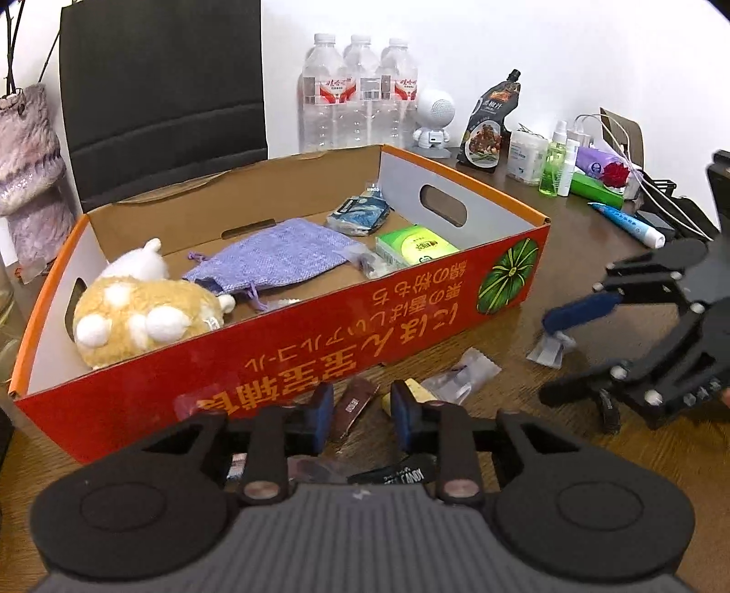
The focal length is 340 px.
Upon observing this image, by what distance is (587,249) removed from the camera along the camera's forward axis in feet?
1.08

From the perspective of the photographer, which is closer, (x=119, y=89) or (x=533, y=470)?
(x=533, y=470)

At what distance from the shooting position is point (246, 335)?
131mm

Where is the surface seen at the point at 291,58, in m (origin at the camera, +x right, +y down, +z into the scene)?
(-0.111, -0.386, 0.419)

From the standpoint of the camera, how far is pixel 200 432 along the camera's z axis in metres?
0.08

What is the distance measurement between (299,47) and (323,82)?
8.3 centimetres

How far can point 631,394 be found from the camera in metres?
0.12

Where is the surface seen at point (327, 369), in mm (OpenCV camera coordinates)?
(-18, 33, 173)

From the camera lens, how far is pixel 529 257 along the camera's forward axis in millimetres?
210

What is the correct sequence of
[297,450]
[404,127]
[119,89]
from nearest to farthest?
[297,450] → [119,89] → [404,127]

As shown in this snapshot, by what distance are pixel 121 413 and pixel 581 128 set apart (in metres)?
0.98

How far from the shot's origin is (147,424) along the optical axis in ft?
0.43

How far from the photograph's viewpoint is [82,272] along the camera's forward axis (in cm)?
20.1

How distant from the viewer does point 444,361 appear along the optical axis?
0.672 feet

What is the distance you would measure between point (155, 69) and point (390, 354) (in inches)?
15.38

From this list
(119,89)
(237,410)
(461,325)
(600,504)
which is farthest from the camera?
(119,89)

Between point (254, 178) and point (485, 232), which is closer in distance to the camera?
point (485, 232)

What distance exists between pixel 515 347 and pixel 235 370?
0.17 m

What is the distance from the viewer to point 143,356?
0.11 metres

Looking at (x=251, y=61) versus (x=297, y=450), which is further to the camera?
(x=251, y=61)

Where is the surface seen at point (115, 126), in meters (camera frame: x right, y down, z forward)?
(-0.282, -0.205, 0.272)

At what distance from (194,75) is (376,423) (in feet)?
1.31

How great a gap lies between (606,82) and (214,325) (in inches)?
50.79
